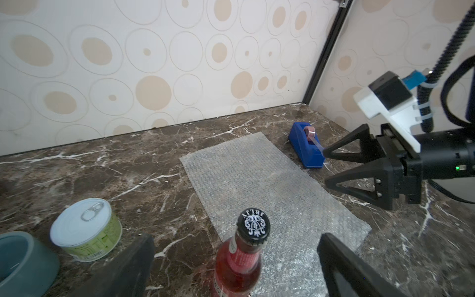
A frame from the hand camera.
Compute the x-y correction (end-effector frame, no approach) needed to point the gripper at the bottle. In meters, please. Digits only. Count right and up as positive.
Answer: [0.003, -0.066]
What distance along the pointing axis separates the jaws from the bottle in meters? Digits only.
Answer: 0.031
